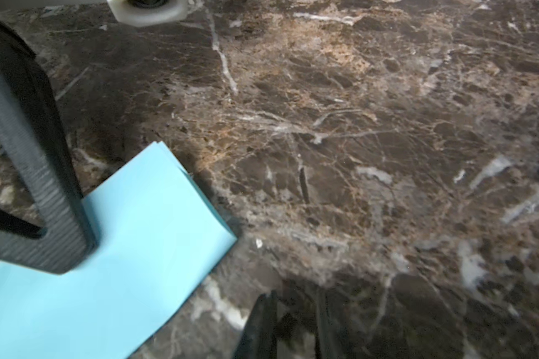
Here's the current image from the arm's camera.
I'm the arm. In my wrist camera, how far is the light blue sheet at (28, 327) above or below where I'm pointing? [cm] Down 0.6 cm
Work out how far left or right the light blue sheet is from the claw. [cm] Left 9.0 cm
